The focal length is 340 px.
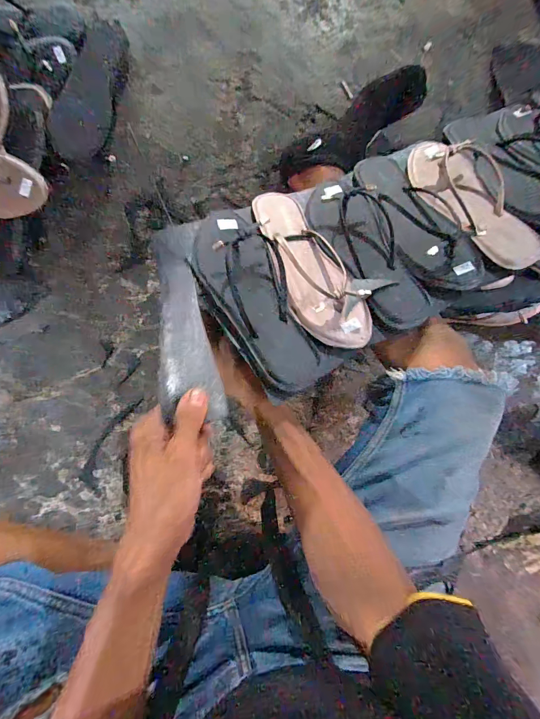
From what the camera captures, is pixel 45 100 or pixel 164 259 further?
pixel 45 100

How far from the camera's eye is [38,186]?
19.92 inches

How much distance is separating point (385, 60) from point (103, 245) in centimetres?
58.8

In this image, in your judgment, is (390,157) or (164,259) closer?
(164,259)

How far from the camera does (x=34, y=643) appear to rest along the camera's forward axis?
271 mm

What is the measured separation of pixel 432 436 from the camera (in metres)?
0.38

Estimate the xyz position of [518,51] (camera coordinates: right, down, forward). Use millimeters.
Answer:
(398, -493, 538)

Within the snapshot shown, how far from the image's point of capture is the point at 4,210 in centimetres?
49.0

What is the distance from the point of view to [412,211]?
1.552ft

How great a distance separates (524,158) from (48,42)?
2.449 feet

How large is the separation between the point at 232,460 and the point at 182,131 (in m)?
0.58

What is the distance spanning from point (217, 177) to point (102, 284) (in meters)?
0.27

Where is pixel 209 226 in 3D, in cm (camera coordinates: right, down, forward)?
(-7.7, -17.0, 43.2)

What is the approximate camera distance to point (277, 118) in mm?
578

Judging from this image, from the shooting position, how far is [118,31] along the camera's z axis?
0.57 m

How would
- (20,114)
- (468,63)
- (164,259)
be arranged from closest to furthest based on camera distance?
(164,259), (20,114), (468,63)

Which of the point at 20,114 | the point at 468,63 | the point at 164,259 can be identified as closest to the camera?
the point at 164,259

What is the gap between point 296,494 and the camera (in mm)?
357

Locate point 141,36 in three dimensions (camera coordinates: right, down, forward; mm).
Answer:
(-218, -547, 571)

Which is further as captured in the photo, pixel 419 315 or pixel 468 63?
pixel 468 63

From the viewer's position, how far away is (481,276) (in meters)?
0.44

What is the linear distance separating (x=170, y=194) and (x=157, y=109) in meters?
0.14

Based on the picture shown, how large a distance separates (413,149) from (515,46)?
262mm
